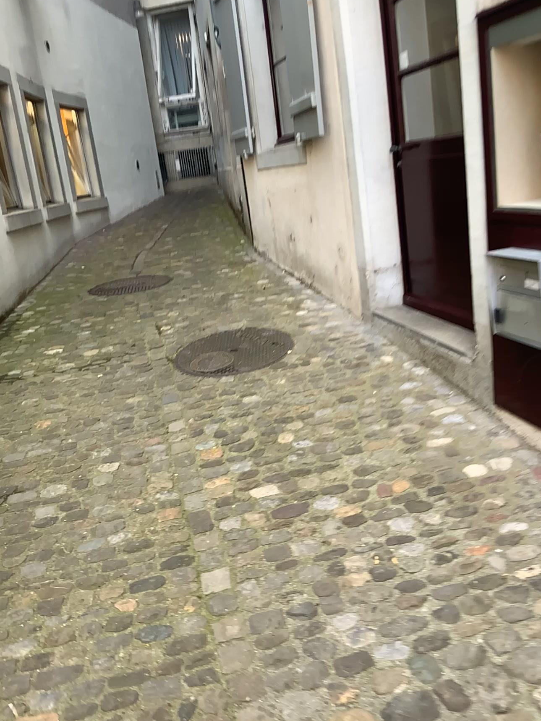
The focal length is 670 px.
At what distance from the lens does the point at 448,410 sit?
2.86 metres

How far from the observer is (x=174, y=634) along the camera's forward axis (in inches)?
75.1

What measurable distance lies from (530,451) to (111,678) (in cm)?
163

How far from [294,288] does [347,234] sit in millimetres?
984

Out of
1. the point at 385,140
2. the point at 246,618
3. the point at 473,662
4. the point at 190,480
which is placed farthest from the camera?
the point at 385,140

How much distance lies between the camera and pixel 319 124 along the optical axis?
163 inches

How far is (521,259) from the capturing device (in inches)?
91.0

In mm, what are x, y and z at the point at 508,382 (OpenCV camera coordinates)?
(933, 86, 2629)

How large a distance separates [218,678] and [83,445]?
154cm

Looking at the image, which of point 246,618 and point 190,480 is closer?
point 246,618

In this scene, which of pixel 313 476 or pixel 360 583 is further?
pixel 313 476

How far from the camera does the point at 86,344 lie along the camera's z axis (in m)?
4.33

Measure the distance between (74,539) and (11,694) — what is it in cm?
65

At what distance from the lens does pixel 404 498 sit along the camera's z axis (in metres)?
2.34

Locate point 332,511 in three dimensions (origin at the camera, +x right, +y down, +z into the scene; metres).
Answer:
(0.21, 0.52, 2.33)

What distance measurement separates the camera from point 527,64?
2.39 metres

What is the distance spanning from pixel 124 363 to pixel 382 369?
1.53 meters

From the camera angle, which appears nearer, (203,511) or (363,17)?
(203,511)

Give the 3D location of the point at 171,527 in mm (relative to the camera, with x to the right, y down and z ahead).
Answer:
(-350, 590, 2382)

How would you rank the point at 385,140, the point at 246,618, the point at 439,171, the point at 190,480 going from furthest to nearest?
1. the point at 385,140
2. the point at 439,171
3. the point at 190,480
4. the point at 246,618

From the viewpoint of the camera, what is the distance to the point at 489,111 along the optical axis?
2.40 meters

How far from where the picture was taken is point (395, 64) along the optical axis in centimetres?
359

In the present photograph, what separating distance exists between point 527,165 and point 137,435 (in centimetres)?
198
